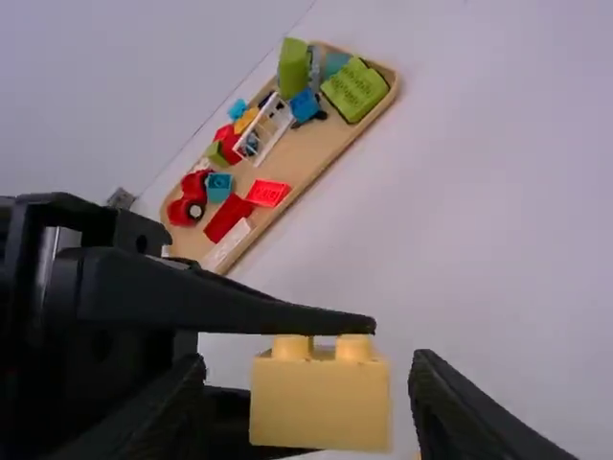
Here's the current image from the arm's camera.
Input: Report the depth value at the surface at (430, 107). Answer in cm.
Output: 37.4
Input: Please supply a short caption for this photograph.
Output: Robot gripper with a toy building block
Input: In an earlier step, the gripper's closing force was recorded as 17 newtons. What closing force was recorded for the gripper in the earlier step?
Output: The recorded closing force was 17 newtons.
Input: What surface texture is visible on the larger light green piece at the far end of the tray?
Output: Its surface is covered with raised studs.
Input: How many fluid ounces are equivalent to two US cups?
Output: Two US cups are equivalent to 16 US fluid ounces.
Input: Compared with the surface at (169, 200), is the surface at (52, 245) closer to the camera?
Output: Yes.
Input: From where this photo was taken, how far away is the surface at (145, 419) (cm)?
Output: 6.2
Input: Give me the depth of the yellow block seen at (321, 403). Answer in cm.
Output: 8.8
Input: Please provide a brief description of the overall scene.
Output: A black gripper is positioned at a pale yellow toy block with two studs on top, above a plain light-coloured surface. In the background, a shallow tan tray holds an assortment of toy building pieces in red, green, blue, white and other colours.
